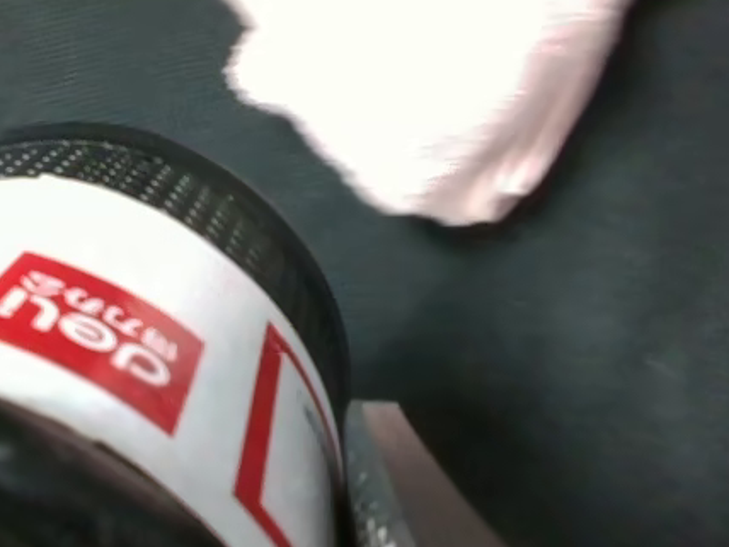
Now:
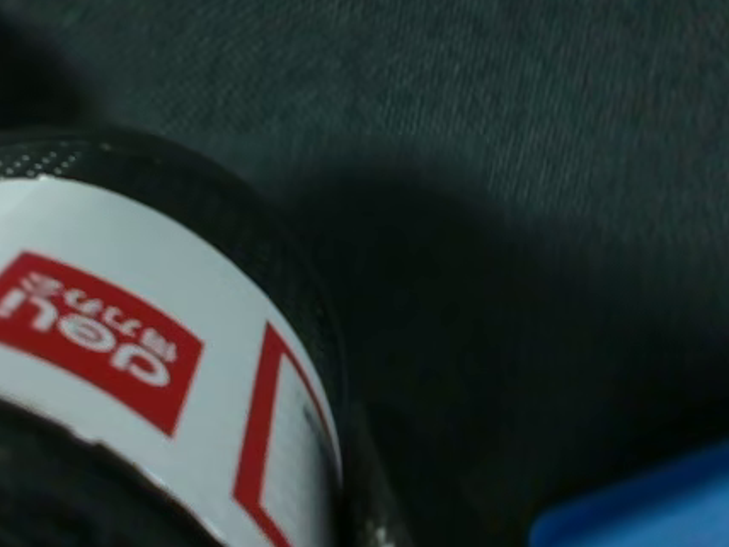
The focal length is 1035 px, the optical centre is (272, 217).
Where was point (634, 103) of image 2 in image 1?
out of view
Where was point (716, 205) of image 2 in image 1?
out of view
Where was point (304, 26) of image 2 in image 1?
out of view
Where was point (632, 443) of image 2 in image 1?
out of view
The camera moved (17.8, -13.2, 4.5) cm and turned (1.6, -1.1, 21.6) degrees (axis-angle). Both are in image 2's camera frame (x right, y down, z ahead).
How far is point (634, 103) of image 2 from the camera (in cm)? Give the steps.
In image 1: out of view, so can't triangulate
Depth by eye ~ 22.7 cm
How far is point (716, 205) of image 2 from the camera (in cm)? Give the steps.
In image 1: out of view, so can't triangulate
Depth by eye ~ 22.8 cm
